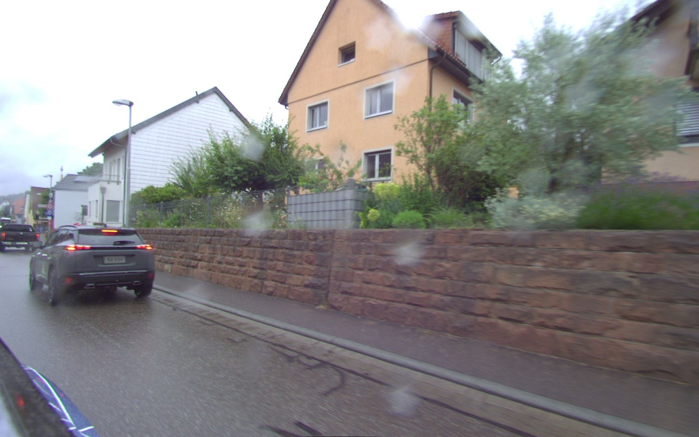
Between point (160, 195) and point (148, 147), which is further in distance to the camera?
point (148, 147)

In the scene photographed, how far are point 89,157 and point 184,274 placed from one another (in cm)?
2576

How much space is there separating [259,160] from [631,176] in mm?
10230

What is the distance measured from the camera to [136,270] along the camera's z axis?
22.7ft

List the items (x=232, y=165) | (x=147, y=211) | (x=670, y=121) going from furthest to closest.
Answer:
(x=147, y=211), (x=232, y=165), (x=670, y=121)

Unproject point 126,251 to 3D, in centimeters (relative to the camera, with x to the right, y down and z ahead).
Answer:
(-409, 62, 683)

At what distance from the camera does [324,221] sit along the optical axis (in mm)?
8034

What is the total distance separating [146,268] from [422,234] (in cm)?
530

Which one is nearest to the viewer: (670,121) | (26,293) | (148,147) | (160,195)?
(670,121)

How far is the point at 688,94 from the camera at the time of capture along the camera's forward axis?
521 centimetres

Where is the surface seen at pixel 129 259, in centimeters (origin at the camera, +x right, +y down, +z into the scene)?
(-407, 77, 690)

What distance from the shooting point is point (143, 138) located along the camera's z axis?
24059mm

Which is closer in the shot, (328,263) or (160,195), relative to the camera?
(328,263)

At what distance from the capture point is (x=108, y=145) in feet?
81.3

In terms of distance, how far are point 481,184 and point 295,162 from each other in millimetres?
6512

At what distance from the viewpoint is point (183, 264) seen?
1093 cm

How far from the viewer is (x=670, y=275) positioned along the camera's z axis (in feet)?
12.0

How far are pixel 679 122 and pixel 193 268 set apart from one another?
35.4 feet

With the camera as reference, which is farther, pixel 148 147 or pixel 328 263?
pixel 148 147

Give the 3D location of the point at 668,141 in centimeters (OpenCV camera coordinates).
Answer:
(443, -101, 495)

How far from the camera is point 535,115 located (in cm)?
521

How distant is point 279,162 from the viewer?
499 inches

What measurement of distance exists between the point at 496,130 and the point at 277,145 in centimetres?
830
